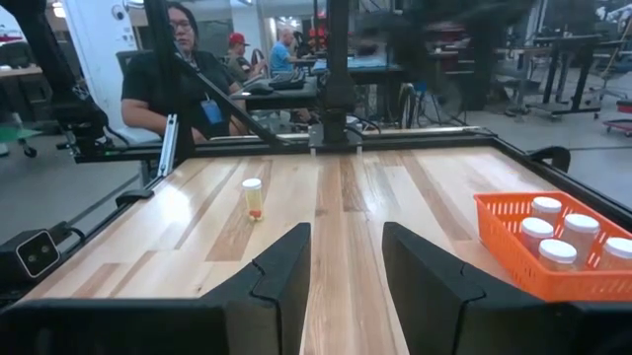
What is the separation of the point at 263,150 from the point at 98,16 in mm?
3535

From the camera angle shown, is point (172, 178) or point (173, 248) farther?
point (172, 178)

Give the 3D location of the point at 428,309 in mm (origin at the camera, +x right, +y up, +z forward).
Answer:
(25, -29, 72)

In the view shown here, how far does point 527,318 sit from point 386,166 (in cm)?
63.4

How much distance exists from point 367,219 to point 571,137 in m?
3.536

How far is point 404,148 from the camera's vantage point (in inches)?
29.97

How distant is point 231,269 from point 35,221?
8.684 feet

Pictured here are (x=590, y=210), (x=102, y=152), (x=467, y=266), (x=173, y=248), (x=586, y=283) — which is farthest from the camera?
(x=102, y=152)

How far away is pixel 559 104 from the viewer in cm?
360.3

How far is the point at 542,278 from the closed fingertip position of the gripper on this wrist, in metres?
0.261

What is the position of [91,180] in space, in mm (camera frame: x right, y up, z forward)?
(-2063, -19, 2903)

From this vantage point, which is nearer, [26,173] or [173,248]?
[173,248]

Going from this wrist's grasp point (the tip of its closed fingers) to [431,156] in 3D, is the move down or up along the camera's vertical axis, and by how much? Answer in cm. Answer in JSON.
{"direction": "up", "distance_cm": 6.8}

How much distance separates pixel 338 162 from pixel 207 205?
0.961 ft

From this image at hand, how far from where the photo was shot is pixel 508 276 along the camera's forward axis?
0.343m

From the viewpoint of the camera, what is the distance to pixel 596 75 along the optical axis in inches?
138.12

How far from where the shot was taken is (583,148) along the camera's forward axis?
278.4cm

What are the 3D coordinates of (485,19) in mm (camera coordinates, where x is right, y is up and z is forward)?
(161, 153, 303)

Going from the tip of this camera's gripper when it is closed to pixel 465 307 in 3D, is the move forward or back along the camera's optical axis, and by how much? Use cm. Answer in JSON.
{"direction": "back", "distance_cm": 5.2}

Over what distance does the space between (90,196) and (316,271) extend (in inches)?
113.44

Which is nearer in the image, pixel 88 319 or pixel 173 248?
pixel 88 319

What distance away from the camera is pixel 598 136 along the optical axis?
3.032 m

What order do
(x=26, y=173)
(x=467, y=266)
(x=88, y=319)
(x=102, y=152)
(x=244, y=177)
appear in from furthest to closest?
1. (x=26, y=173)
2. (x=102, y=152)
3. (x=244, y=177)
4. (x=467, y=266)
5. (x=88, y=319)

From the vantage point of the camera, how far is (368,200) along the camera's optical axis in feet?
1.713

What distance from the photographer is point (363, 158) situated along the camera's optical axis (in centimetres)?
71.9

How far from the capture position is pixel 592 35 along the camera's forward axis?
331.7 centimetres

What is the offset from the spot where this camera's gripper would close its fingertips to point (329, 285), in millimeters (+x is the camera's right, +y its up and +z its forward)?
(3, -98, 239)
